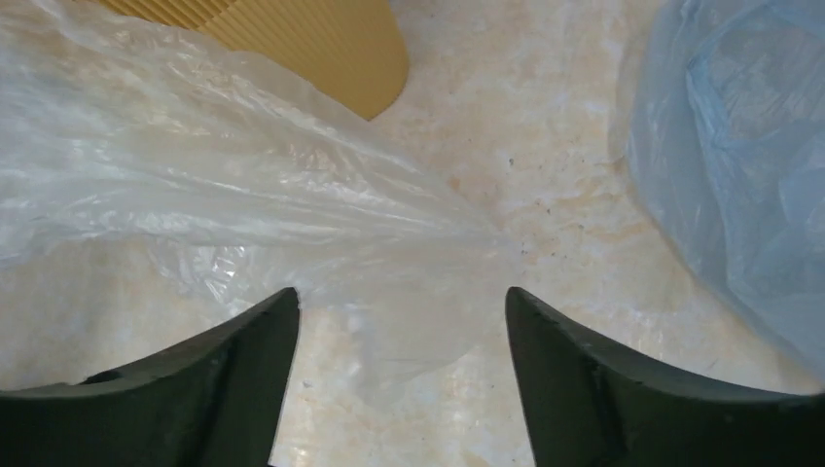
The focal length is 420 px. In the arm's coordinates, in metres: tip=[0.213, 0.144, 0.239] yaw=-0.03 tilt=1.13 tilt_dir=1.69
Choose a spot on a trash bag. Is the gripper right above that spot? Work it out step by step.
Trash bag: at (726, 146)
Going straight down, the gripper lands at: (485, 320)
Error right in the picture: about 0.182 m
Error up in the picture: about 0.118 m
Picture right, in the arm's axes = (cos(yaw), sin(yaw)) = (cos(-0.03), sin(-0.03)) = (1.000, -0.030)
Picture up, in the arm's axes = (-sin(yaw), cos(yaw)) = (0.030, 1.000)
Move = error right * picture right + error up * picture up = 0.182 * (1.000, -0.030) + 0.118 * (0.030, 1.000) = (0.186, 0.113) m
Target = tip + move = (0.213, 0.144) + (0.186, 0.113) = (0.399, 0.257) m
Length of the move = sqrt(0.186^2 + 0.113^2) = 0.218 m
Lined up (within 0.02 m)? 0.218 >= 0.02, so no
